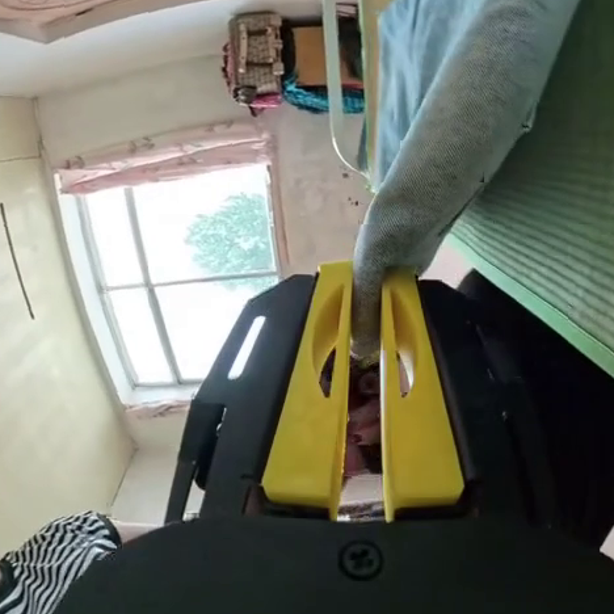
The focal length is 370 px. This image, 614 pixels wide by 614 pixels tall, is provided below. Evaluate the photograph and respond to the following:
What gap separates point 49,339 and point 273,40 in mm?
3351

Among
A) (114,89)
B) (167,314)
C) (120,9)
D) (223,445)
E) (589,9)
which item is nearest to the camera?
(223,445)

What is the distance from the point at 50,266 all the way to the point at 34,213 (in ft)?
1.82

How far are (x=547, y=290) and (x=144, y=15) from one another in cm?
247.3

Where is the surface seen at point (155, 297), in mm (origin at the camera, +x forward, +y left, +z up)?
(3902, 1667, 90)

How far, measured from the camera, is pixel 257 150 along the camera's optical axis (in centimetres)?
286.9

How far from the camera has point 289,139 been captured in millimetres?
2856

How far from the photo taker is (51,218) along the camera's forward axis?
3.27m

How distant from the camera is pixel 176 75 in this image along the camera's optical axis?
8.712 feet

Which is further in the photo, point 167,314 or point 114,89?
point 167,314

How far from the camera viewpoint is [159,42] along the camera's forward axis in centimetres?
215.7

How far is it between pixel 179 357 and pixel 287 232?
83.87 inches

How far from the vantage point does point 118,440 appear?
4226mm

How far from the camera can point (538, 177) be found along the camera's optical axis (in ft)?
0.61

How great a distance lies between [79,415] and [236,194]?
288.9cm

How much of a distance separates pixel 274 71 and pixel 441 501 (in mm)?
2383

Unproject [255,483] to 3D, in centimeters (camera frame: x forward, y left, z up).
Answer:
(6.5, 1.0, -3.3)

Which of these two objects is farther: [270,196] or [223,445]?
[270,196]

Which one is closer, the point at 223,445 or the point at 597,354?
the point at 223,445

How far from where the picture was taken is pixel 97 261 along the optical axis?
3.69m

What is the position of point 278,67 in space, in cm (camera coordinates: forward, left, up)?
(191.0, 20.9, 140.4)

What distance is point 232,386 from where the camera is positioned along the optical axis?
0.08m

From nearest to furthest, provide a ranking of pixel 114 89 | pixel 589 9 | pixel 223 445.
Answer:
pixel 223 445
pixel 589 9
pixel 114 89
